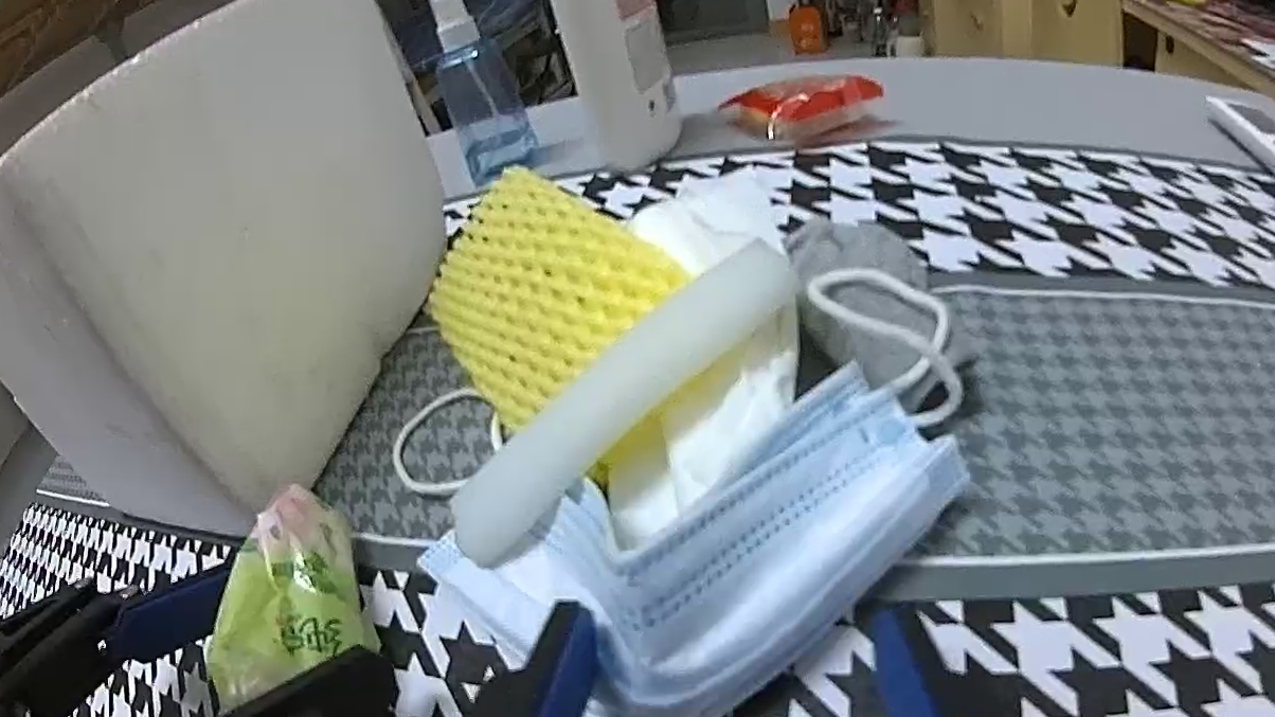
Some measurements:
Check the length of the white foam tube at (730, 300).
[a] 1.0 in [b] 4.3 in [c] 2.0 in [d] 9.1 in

[b] 4.3 in

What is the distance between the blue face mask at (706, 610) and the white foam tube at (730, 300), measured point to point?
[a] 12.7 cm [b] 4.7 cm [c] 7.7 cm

[c] 7.7 cm

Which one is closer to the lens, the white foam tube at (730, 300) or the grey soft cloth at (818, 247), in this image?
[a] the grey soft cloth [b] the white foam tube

[b] the white foam tube

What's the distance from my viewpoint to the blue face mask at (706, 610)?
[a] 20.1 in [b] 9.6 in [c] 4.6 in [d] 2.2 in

[c] 4.6 in

